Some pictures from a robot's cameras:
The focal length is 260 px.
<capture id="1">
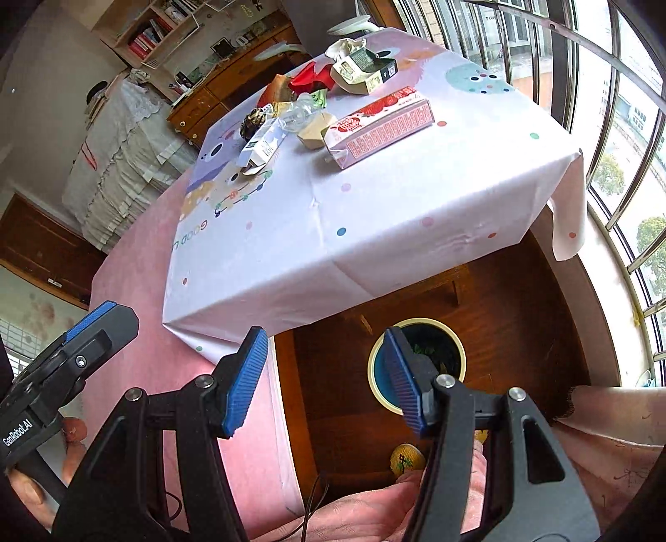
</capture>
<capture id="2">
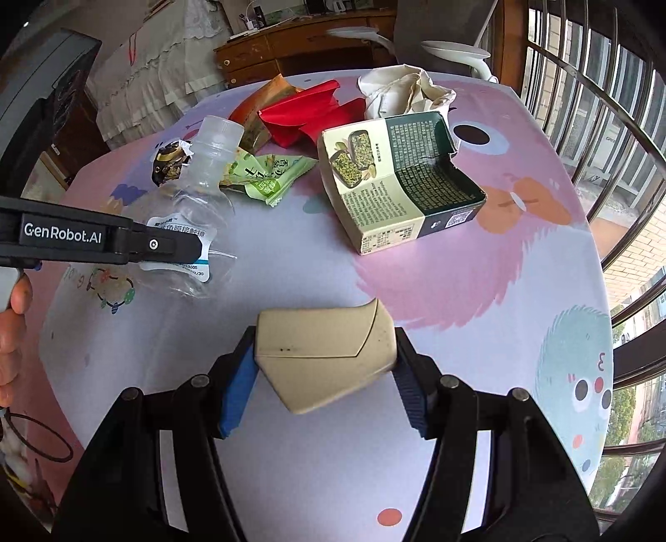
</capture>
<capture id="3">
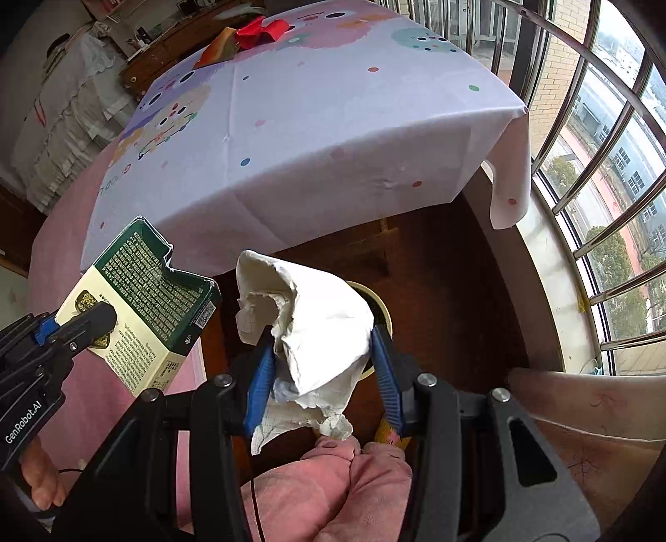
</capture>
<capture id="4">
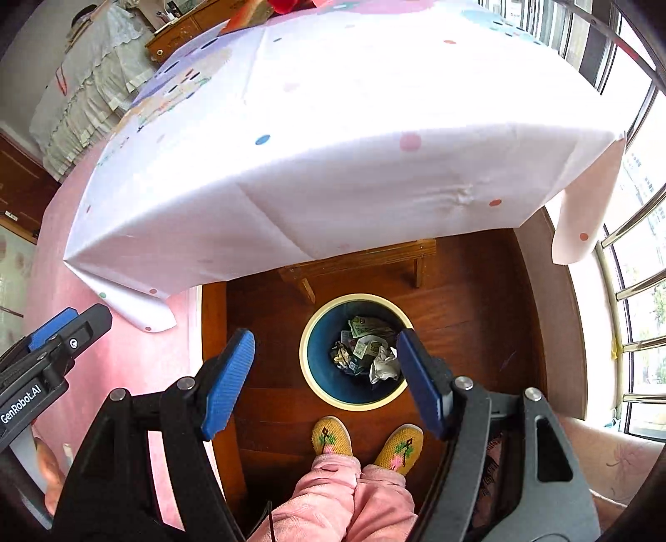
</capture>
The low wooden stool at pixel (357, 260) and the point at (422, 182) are 46.2 cm apart.
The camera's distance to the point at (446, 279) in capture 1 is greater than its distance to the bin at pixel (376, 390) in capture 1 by 10.7 cm.
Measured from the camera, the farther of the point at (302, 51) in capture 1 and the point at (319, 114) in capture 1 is the point at (302, 51) in capture 1.
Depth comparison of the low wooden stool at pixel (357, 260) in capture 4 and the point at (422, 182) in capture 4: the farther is the low wooden stool at pixel (357, 260) in capture 4.
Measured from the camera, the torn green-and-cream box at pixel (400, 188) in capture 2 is 16.2 cm away.
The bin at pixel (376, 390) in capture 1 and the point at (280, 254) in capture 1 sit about 47.5 cm from each other.
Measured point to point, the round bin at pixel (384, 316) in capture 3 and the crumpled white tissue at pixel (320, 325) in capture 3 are 51.8 cm apart.
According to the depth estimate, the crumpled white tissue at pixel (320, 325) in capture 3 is 10.8 cm from the camera.
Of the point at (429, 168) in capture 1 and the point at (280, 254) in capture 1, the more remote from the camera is the point at (280, 254) in capture 1.
